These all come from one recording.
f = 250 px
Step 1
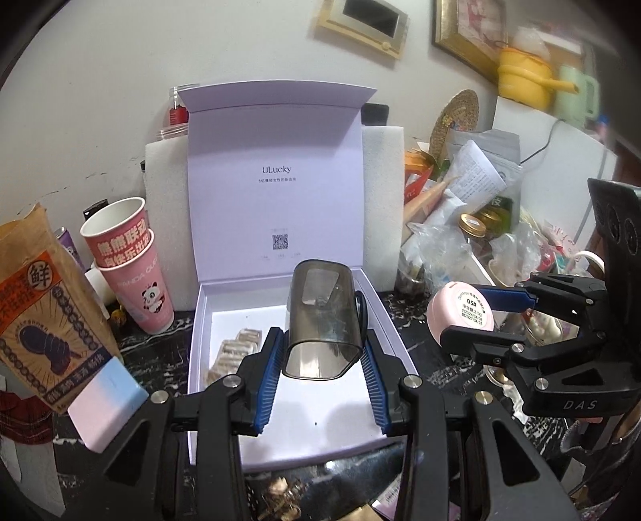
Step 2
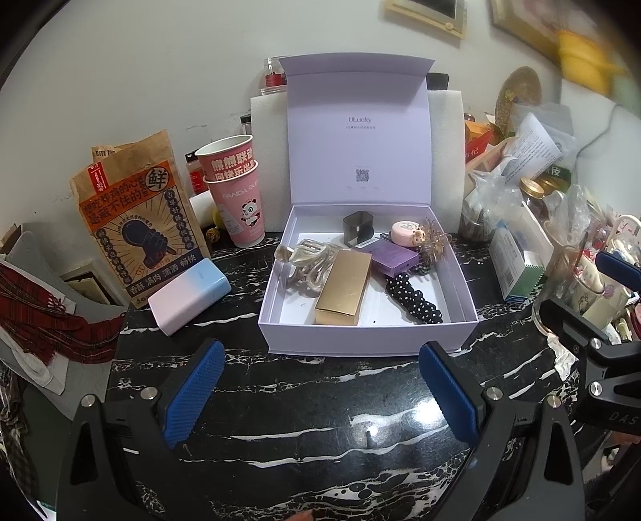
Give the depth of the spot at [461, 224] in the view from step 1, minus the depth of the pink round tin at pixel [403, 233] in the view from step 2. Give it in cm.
6.3 cm

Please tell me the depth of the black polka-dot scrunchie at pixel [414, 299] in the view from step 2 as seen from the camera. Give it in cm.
27.3 cm

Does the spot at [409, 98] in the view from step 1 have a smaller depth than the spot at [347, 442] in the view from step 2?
nope

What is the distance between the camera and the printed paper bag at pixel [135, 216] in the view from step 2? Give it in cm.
25.5 cm

